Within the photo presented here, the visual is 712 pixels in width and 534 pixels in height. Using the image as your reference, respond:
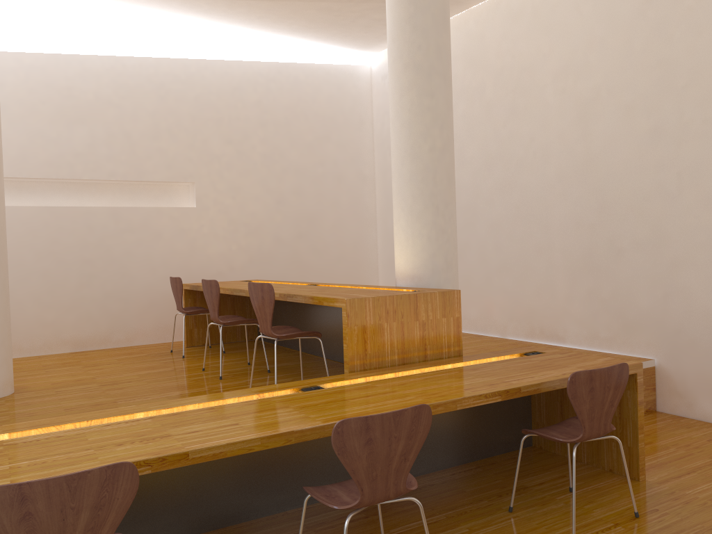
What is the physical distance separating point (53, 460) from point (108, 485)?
455 mm

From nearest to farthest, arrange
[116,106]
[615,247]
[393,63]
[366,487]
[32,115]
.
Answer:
1. [366,487]
2. [393,63]
3. [615,247]
4. [32,115]
5. [116,106]

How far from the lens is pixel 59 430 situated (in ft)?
7.67

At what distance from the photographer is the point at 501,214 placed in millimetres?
5720

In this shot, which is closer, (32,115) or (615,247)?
(615,247)

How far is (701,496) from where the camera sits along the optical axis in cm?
293

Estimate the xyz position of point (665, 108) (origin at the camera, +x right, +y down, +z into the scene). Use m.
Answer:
(2.16, -1.10, 4.30)

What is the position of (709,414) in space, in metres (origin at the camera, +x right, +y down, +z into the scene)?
(2.36, 0.99, 4.12)

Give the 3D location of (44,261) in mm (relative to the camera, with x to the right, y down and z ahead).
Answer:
(-2896, -55, 5727)

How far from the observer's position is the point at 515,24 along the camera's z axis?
18.0ft

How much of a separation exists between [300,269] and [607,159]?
11.7 feet

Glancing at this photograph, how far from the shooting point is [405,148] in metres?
4.03

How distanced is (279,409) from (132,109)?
4659mm

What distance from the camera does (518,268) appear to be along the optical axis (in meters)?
5.57

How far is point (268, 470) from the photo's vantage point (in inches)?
114

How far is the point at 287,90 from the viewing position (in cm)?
697

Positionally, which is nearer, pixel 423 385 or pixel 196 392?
pixel 423 385

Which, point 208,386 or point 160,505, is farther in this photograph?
point 208,386

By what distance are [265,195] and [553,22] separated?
3.38 m

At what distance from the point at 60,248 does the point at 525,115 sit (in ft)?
14.6

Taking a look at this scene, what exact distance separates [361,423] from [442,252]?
221 cm

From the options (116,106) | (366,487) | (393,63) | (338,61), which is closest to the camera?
(366,487)

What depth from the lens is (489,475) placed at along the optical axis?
331 cm
